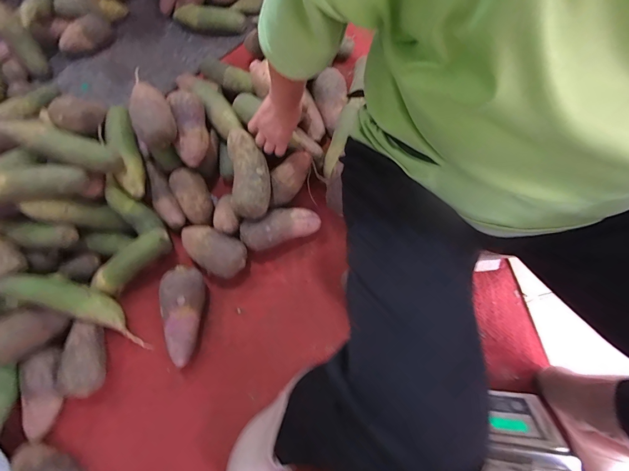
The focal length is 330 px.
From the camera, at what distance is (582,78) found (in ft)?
0.579

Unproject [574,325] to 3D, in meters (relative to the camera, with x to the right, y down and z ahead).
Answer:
(0.447, 0.155, 0.561)

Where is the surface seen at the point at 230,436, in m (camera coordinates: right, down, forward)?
(-0.151, 0.362, 0.588)

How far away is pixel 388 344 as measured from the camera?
13.21 inches

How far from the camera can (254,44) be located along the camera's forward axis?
0.819 m

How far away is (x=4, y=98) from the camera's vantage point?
0.766m

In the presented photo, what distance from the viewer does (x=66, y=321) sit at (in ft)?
2.080

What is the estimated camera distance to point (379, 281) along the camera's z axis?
0.367 meters

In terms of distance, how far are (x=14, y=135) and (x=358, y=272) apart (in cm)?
71.3

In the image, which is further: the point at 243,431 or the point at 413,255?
the point at 243,431

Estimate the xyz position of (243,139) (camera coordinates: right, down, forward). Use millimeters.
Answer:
(-145, -197, 668)

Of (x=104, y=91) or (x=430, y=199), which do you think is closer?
(x=430, y=199)

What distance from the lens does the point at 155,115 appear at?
617 mm

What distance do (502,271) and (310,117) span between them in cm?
53.7

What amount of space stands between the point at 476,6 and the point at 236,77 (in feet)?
2.328

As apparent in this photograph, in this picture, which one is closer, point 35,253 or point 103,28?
point 35,253

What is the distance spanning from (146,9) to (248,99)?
56.6 centimetres

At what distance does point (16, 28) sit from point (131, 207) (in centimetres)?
65.1

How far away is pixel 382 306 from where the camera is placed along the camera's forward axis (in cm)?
35.6

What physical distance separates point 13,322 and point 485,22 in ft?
2.617

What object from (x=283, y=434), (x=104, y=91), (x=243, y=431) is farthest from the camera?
(x=104, y=91)

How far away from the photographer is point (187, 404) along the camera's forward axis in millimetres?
616

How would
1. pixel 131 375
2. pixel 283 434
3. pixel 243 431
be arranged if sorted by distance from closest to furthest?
pixel 283 434 < pixel 243 431 < pixel 131 375
